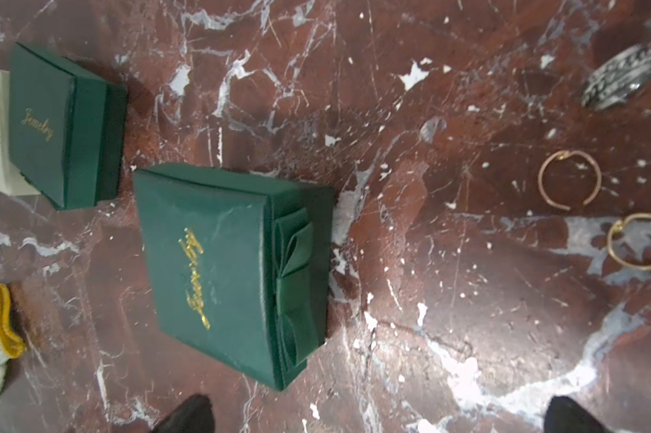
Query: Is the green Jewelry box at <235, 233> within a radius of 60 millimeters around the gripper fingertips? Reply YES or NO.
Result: NO
